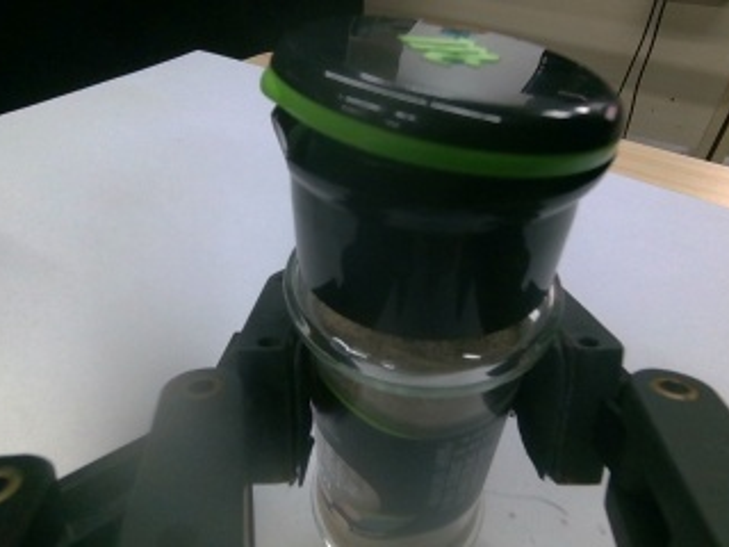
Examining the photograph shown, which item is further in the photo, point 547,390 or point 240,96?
point 240,96

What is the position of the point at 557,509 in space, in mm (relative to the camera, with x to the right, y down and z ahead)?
(58, 71, 149)

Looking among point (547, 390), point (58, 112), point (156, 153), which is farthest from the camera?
point (58, 112)

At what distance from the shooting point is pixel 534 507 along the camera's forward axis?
150 millimetres

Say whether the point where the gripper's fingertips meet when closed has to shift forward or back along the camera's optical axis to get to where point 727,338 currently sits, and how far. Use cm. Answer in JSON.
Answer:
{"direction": "forward", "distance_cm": 8.9}

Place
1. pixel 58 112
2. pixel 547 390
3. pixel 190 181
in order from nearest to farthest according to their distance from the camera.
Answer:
pixel 547 390, pixel 190 181, pixel 58 112

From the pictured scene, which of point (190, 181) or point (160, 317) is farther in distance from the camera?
point (190, 181)

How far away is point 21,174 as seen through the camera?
0.307 m

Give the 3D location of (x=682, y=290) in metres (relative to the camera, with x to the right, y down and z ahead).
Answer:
(0.144, 0.008, 0.223)

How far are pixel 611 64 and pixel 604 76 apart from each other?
31mm

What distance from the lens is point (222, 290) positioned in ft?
0.735

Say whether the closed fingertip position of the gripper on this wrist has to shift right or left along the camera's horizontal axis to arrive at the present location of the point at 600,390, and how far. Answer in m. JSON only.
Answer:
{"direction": "right", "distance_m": 0.026}

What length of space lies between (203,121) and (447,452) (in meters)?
0.350

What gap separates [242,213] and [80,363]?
11.4 centimetres

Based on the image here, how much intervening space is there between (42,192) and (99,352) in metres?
0.149

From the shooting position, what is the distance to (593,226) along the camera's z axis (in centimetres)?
26.1

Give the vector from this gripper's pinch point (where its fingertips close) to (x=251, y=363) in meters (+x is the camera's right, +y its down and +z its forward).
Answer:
(-0.024, 0.006, -0.042)

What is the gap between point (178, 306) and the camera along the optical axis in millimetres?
216

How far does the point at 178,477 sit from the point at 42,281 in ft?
0.725

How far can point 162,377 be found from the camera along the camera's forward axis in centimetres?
18.7

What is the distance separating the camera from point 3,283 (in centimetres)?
22.8

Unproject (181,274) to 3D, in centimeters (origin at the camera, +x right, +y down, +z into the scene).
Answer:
(-8.6, 0.0, 23.2)

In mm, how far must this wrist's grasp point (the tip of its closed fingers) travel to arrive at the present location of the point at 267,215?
174

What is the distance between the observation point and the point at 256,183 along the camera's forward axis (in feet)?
0.972

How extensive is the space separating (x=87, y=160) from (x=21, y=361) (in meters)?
0.173

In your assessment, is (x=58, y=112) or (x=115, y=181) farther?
(x=58, y=112)

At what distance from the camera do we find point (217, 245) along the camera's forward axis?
251 mm
